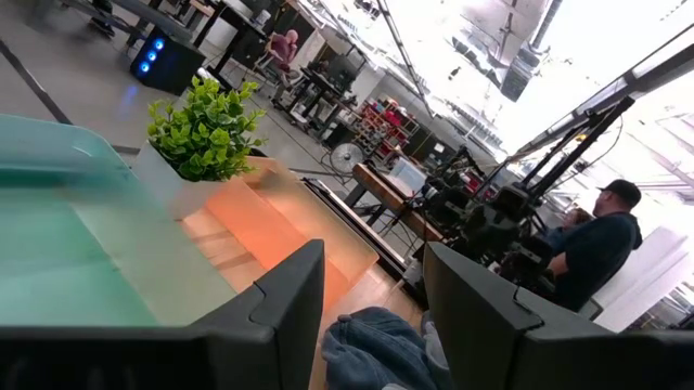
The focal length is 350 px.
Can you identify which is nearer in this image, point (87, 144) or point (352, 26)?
point (87, 144)

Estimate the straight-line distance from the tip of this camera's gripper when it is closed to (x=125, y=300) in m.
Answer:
0.279

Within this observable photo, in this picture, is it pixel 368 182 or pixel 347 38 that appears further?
pixel 347 38

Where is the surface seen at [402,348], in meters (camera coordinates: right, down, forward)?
(0.060, 0.170, 0.395)

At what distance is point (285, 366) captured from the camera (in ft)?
0.205

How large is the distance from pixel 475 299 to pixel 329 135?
494.2 centimetres

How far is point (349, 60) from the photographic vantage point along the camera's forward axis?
16.246 feet

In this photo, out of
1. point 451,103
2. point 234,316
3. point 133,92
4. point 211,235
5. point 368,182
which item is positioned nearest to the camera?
point 234,316

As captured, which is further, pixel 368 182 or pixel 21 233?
pixel 368 182

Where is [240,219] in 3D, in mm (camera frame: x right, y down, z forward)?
(-143, 28, 457)

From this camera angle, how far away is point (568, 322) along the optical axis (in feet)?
0.197

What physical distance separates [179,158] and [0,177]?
5.56 inches

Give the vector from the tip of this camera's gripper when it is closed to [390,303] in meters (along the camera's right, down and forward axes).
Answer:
(0.066, 0.176, 0.536)

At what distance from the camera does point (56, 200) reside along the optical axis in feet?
1.076

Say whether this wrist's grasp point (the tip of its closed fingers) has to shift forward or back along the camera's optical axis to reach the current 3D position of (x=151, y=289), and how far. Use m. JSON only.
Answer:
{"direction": "forward", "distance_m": 0.206}

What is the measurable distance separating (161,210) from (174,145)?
8.3 cm

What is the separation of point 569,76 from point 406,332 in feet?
14.416

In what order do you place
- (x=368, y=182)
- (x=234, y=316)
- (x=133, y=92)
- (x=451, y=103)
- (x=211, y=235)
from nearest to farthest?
1. (x=234, y=316)
2. (x=211, y=235)
3. (x=368, y=182)
4. (x=133, y=92)
5. (x=451, y=103)

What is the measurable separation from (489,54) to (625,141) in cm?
188.7

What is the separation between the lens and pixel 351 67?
4.955 m

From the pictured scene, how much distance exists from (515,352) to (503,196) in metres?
0.605

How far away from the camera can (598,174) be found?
4.006 meters

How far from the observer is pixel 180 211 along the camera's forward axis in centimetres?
40.6

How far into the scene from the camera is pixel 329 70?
4.952 m

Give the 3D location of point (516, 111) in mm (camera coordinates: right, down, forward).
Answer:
(2221, -1159, 4643)

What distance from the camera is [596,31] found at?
322.6cm

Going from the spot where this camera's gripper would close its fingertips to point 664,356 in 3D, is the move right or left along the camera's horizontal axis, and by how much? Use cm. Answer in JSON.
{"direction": "right", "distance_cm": 2.2}
